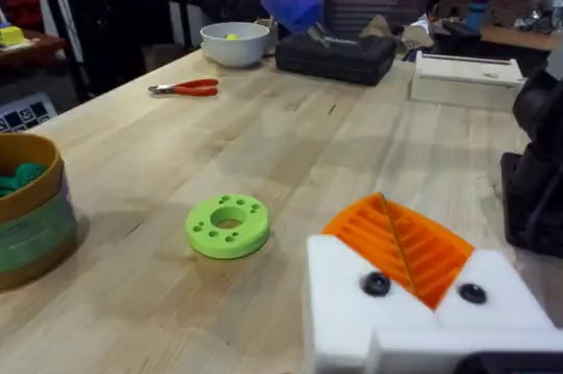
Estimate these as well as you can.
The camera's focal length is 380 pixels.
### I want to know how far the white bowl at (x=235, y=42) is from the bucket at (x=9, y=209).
About 58.5 cm.

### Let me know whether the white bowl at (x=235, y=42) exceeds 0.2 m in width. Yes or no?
No.

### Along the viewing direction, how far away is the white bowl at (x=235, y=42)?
Close to 78.3 cm.

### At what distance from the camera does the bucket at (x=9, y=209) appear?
30.9 cm, roughly.

